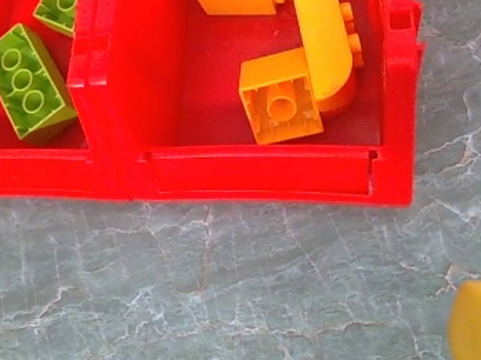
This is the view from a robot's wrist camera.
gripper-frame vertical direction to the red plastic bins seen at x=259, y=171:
down
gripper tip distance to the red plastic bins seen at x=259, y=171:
13.0 cm
